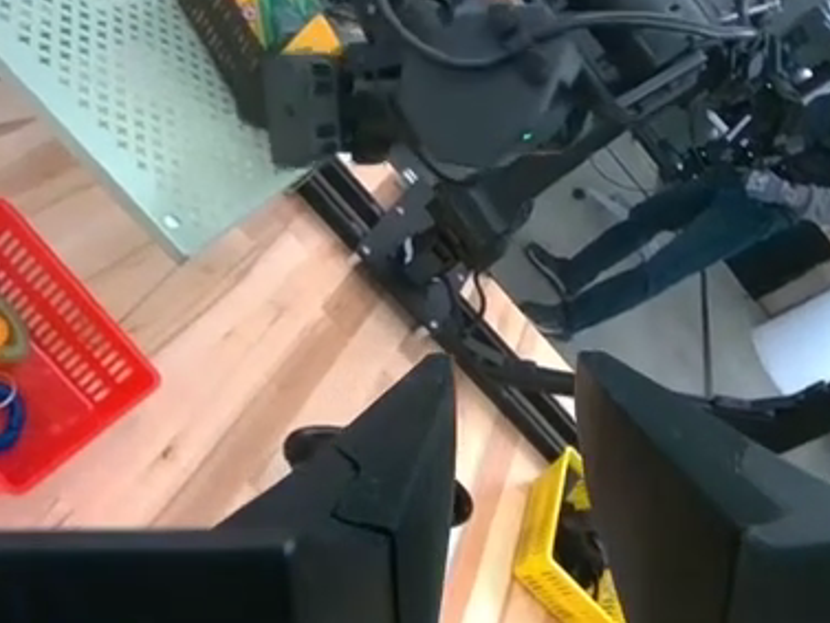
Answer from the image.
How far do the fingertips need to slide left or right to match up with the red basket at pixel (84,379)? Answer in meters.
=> Left 0.253 m
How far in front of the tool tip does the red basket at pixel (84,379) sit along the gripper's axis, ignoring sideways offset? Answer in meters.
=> 0.305 m
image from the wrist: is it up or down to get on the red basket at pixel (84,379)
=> Down
